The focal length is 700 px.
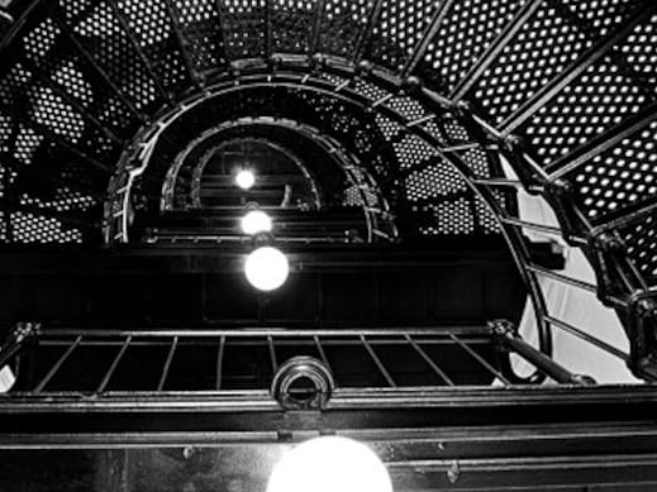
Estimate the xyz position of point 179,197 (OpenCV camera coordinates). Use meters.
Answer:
(-3.00, -0.97, 13.78)

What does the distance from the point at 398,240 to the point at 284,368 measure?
3.18m

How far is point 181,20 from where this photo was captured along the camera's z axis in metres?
3.57

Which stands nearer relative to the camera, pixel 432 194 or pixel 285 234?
pixel 432 194

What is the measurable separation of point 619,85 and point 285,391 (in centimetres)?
207

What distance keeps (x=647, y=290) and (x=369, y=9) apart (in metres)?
1.76

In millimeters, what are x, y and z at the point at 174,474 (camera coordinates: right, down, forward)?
(-434, 642, 1938)

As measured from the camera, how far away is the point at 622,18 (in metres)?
3.05

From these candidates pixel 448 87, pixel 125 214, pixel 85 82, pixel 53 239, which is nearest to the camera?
pixel 448 87

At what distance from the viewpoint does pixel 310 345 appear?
5.39 m

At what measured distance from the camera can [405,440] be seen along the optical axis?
2.05 m

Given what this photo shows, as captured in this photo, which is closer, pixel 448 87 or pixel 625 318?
pixel 625 318

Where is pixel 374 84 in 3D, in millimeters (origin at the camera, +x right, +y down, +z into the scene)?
(223, -806, 3475)

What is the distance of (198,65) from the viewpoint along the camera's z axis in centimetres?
373

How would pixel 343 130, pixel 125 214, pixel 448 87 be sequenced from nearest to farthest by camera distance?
1. pixel 448 87
2. pixel 125 214
3. pixel 343 130

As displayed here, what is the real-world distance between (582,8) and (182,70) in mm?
2019

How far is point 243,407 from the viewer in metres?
2.20

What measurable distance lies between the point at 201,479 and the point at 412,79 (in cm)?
210

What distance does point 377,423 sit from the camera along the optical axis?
2.24 m

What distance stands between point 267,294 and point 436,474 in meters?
3.41

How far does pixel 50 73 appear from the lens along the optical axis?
378 cm

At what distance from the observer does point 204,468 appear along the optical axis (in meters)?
1.95

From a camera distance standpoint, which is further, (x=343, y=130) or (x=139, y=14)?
(x=343, y=130)
